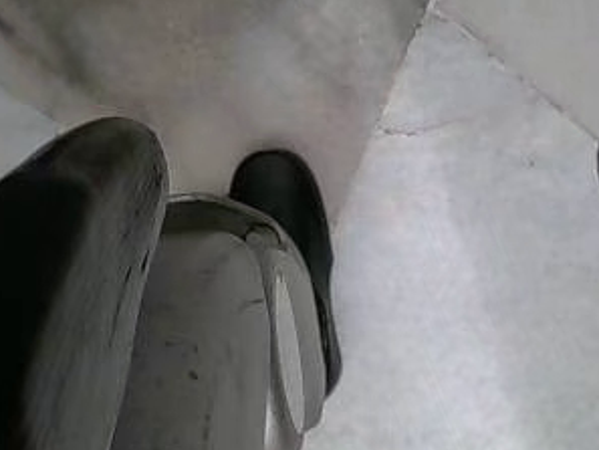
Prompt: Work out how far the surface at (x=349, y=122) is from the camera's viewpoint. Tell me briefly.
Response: Close to 603 mm.

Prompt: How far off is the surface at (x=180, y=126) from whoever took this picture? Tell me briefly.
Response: About 609 mm.

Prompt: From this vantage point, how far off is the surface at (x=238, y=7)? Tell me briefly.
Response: Depth: 593 mm.

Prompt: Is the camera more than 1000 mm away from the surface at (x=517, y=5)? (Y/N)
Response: N

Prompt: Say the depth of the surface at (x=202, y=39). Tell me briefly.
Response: Roughly 598 mm from the viewpoint.

